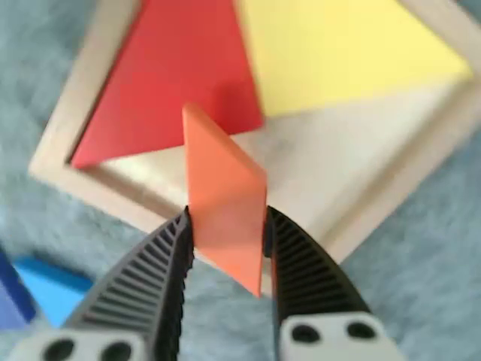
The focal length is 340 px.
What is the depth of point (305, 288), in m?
0.088
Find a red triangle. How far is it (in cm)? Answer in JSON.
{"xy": [169, 83], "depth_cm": 10.8}
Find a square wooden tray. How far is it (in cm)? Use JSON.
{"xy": [90, 184], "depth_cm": 12.4}
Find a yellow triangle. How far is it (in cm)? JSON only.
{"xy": [338, 53], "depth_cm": 10.6}
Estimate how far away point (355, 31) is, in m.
0.104
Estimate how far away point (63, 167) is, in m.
0.120
